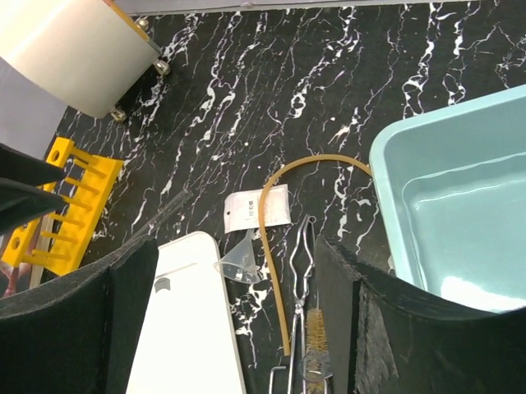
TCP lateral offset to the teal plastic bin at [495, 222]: 26.8 centimeters right.
